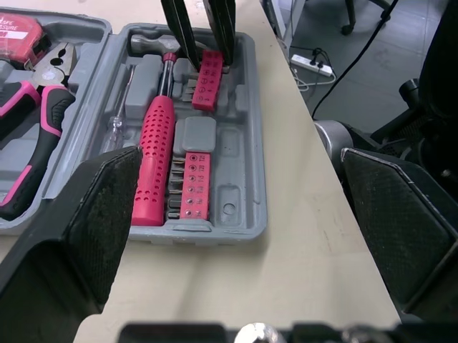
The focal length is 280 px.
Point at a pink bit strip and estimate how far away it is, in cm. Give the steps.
Position in the image: (195, 185)
Edge pixels: (182, 184), (209, 186)
Size in pixels = √((209 - 182)² + (186 - 184)²) = 27 px
True size ≈ 1.7 cm
Depth = focal length · true size / size in pixels = 280 · 1.7 / 27 = 17.6 cm
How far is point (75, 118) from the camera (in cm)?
18.1
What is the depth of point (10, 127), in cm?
18.5
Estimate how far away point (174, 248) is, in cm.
17.9
